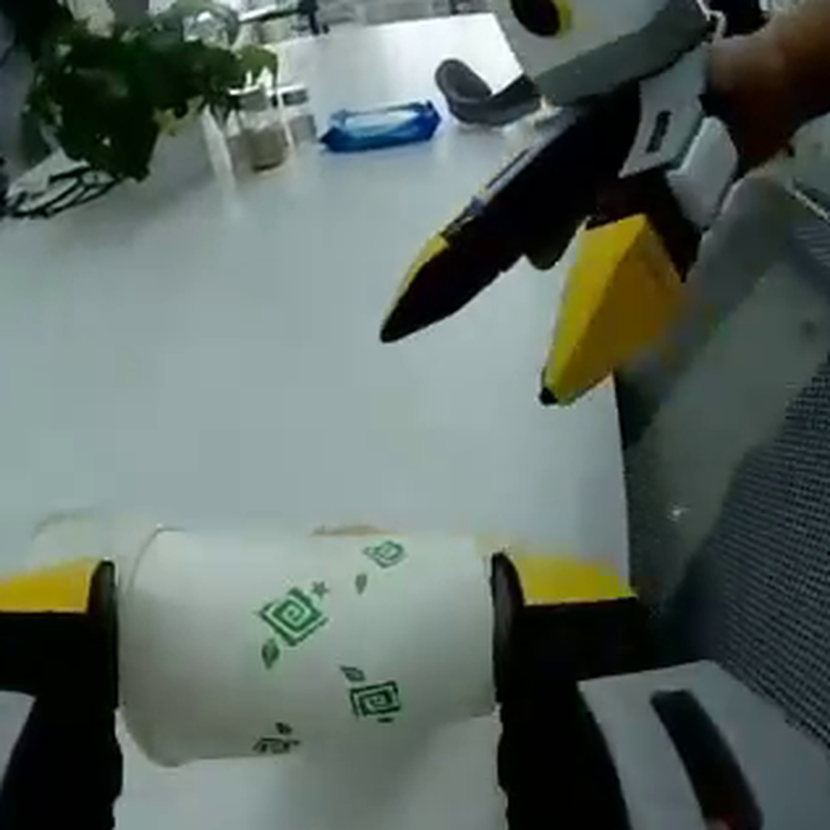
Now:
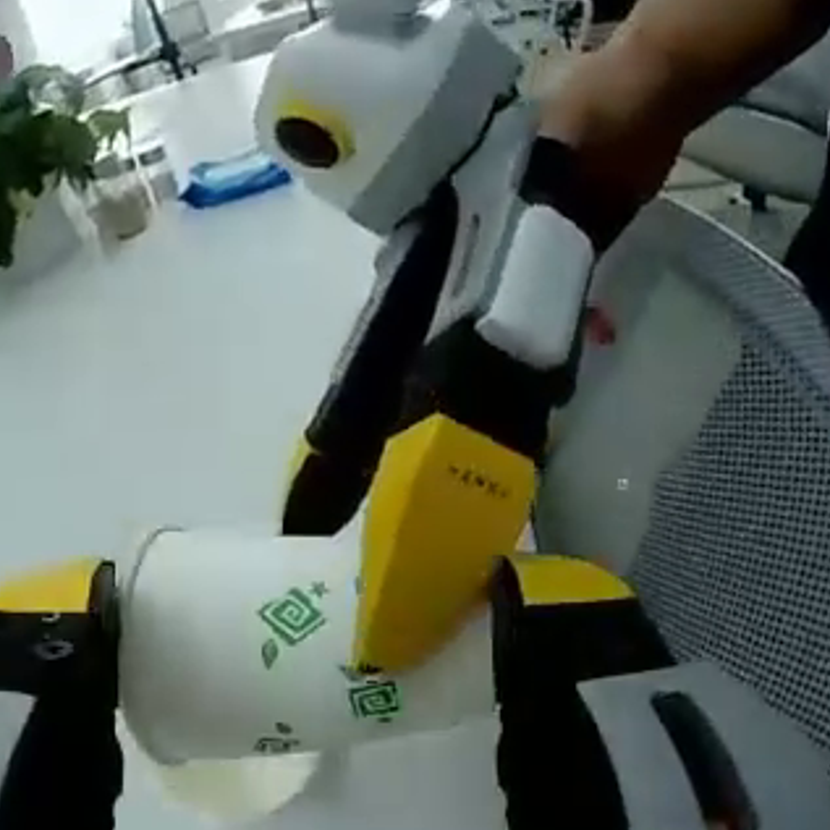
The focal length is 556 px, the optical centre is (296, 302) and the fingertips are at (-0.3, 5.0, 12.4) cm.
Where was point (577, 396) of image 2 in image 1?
[676, 371]
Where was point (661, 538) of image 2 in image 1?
[735, 519]
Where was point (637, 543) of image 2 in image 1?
[710, 525]
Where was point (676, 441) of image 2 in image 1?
[761, 425]
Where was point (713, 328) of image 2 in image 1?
[810, 312]
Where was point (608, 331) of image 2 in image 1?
[710, 314]
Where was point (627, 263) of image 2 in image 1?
[740, 237]
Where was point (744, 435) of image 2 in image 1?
[825, 421]
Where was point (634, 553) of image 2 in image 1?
[706, 535]
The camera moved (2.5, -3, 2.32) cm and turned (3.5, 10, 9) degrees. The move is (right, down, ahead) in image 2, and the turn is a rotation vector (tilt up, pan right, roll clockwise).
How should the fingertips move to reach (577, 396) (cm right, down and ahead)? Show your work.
Match in image 1: (676, 371)
Lens distortion: too large to triangulate
Depth ≈ 29.9 cm
Right of the camera ≈ 16.8 cm
Down from the camera ≈ 5.6 cm
Offset = (right, down, depth) − fingertips = (16.8, 5.6, 29.9) − (-0.3, 5.0, 12.4) = (17.1, 0.6, 17.5) cm
Between the fingers? no
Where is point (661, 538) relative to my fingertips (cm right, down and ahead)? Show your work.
Match in image 1: (735, 519)
Lens distortion: too large to triangulate
Depth ≈ 22.1 cm
Right of the camera ≈ 18.7 cm
Down from the camera ≈ 12.1 cm
Offset = (right, down, depth) − fingertips = (18.7, 12.1, 22.1) − (-0.3, 5.0, 12.4) = (19.0, 7.1, 9.7) cm
Between the fingers? no
